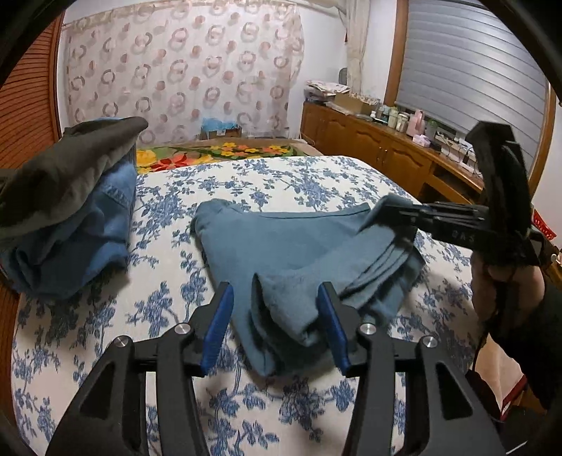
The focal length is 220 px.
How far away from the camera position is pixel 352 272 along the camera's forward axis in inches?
6.11

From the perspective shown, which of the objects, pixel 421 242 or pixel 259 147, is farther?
pixel 259 147

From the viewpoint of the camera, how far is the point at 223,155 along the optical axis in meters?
1.096

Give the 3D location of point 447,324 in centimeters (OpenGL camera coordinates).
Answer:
(19.0, -9.7, -16.9)

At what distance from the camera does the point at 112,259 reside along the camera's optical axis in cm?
14.9

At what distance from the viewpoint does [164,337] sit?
0.068 m

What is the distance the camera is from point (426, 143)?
3.658 ft

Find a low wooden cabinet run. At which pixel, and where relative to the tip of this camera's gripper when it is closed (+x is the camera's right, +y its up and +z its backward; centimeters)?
(379, 147), offset (75.0, 67.8, -121.1)

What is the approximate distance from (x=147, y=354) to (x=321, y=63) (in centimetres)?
253.3

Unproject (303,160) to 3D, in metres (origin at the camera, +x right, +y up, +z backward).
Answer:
(0.060, 0.161, -0.436)

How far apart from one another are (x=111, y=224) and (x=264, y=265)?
0.144 m

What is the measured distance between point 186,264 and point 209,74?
1.970m

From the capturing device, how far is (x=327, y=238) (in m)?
0.235

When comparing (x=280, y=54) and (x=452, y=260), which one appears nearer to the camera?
(x=452, y=260)

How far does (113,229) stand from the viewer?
0.152m

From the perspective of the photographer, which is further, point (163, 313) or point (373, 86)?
point (373, 86)

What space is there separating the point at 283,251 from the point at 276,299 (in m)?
0.087

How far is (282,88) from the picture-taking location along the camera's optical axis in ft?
5.768
